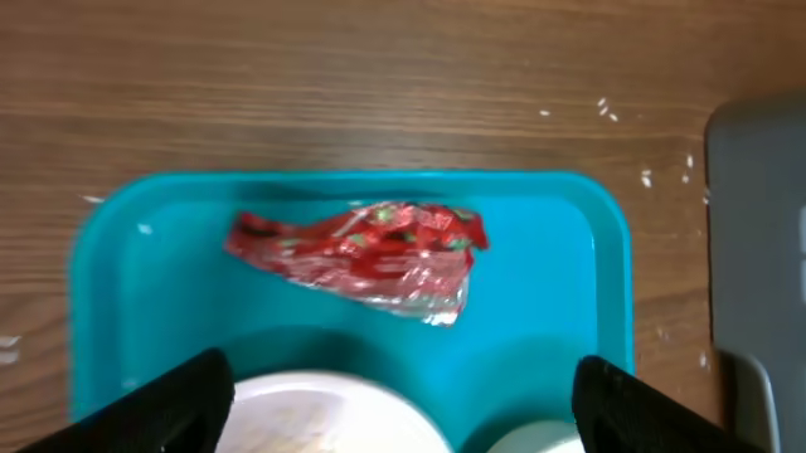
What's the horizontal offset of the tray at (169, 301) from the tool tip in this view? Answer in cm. left 12.1 cm
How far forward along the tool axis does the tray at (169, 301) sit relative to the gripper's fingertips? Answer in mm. 102 mm
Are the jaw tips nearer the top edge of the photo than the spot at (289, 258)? no
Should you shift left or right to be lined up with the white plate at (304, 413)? left
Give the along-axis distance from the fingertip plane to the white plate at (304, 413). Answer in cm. 8.2 cm
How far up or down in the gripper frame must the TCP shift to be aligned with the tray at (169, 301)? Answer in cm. down 5.5 cm
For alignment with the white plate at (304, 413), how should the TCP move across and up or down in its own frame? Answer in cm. left 5.3 cm, down 11.5 cm
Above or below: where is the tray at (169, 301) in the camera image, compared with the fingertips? above
